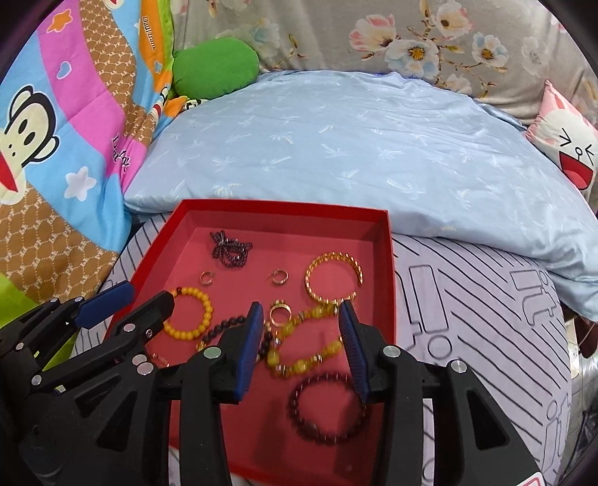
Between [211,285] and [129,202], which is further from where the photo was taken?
[129,202]

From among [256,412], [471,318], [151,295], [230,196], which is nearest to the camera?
[256,412]

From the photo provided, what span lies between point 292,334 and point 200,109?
68.7 cm

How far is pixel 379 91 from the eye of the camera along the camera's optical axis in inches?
22.50

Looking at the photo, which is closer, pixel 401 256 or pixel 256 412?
pixel 256 412

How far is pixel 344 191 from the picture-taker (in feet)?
0.856

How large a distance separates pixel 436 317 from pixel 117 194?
1.581ft

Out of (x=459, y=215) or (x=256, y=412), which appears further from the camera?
(x=459, y=215)

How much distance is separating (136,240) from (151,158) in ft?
0.650

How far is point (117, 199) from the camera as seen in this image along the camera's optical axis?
0.961 feet

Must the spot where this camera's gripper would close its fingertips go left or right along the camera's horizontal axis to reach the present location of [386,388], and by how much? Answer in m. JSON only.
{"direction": "right", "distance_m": 0.027}

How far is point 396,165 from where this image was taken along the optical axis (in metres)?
0.295

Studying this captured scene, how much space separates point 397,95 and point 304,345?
28.86 inches

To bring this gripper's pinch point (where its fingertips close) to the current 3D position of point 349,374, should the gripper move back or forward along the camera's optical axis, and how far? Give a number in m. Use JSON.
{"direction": "forward", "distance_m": 0.039}

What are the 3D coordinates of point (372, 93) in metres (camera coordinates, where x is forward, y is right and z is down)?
(0.551, 0.214, -0.471)

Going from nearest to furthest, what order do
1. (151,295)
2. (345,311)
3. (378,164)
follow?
1. (345,311)
2. (151,295)
3. (378,164)

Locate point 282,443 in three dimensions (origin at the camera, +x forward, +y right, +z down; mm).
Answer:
(135, -14, 152)

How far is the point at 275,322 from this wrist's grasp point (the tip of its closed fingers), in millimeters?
84

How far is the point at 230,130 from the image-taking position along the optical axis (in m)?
0.404

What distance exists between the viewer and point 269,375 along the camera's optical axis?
174mm

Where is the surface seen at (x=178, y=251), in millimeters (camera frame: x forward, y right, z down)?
(260, -152, 0)

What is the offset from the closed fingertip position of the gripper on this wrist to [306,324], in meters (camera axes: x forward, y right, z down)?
(0.073, 0.004, 0.029)

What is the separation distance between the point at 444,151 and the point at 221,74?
0.748 m

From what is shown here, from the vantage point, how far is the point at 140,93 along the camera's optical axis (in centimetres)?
38.7

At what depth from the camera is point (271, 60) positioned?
2.302ft

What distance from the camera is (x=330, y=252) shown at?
250mm

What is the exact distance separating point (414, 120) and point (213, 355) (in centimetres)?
55.6
